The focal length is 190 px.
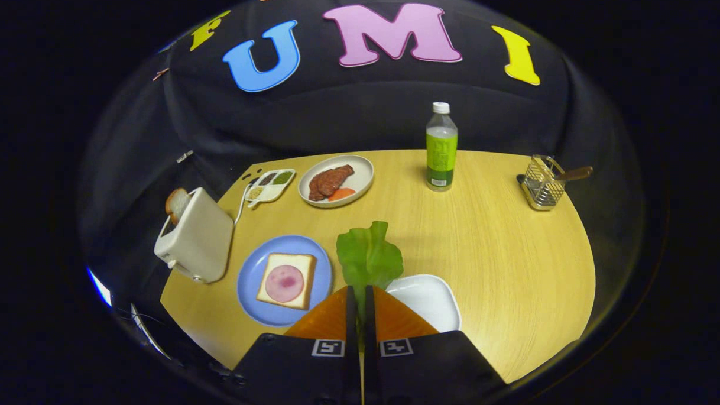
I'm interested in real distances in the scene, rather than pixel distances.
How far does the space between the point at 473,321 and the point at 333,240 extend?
29.5cm

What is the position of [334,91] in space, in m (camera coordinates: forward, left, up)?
(0.500, 0.079, 0.389)

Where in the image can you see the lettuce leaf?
(369, 257)

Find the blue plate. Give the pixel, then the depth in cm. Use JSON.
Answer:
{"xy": [251, 286], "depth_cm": 29.4}

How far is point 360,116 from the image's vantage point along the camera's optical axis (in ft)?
1.824

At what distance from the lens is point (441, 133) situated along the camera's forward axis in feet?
0.988

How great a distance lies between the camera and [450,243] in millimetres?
300

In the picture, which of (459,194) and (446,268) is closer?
(446,268)

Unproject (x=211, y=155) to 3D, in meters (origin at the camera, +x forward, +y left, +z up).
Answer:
(0.777, 0.786, 0.301)

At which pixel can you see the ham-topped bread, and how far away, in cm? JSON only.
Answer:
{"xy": [287, 281], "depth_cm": 27.8}

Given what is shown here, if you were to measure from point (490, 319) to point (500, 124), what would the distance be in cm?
61.4

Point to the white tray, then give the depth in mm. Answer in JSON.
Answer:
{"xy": [429, 299], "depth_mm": 230}

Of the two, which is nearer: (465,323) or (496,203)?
(465,323)

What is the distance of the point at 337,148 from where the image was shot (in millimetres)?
672

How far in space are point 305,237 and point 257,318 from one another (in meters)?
0.194

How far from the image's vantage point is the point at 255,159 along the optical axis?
800 mm

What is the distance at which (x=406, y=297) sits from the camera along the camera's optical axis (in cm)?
24.2

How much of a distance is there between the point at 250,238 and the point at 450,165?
492 millimetres

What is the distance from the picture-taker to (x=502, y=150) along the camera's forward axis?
1.708 feet

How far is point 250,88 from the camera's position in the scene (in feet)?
1.639

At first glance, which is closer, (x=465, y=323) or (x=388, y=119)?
(x=465, y=323)
